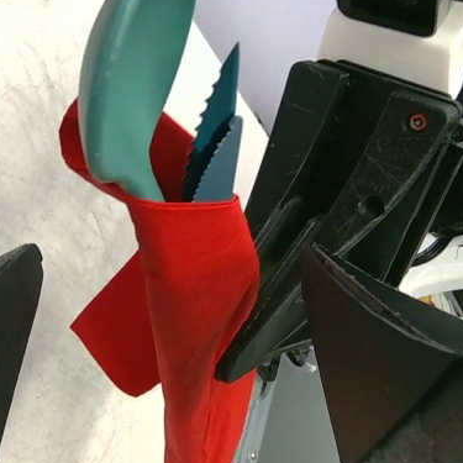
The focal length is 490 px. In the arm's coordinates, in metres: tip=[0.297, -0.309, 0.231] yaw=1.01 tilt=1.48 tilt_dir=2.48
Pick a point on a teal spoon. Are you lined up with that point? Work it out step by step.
Teal spoon: at (137, 38)
Where the gripper would land, going straight down: (113, 275)
Error right in the picture ≈ -0.065 m, ignoring height (the point only appears right of the landing spot because of the viewpoint)
Error up in the picture ≈ 0.000 m
Picture right, in the arm's axes = (cos(yaw), sin(yaw)) = (cos(1.01), sin(1.01)) = (0.532, 0.847)
Picture up, in the arm's axes = (-sin(yaw), cos(yaw)) = (-0.847, 0.532)
Move = error right × picture right + error up × picture up = -0.065 × (0.532, 0.847) + 0.000 × (-0.847, 0.532) = (-0.035, -0.055) m
New position = tip + move = (0.297, -0.309) + (-0.035, -0.055) = (0.262, -0.364) m
Distance to move = √((-0.035)² + (-0.055)²) = 0.065 m
Lined up (within 0.02 m)? 0.065 ≥ 0.02, so no
